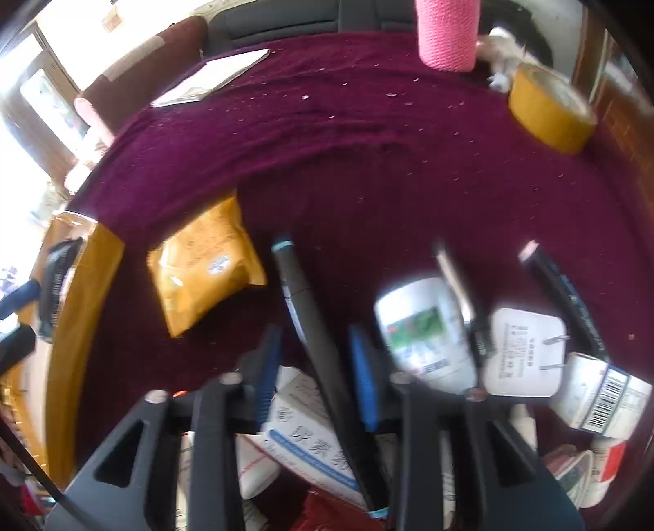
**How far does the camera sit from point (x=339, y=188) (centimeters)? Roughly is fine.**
16

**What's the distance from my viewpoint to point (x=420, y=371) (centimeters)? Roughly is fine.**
8

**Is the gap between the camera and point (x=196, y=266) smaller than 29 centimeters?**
yes

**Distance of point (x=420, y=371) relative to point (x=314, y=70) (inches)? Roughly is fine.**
13

